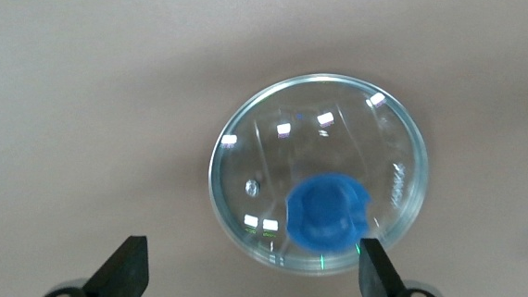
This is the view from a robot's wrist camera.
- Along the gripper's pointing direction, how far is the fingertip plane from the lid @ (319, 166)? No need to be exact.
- approx. 12 centimeters
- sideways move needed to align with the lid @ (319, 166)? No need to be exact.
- 4 centimeters to the right
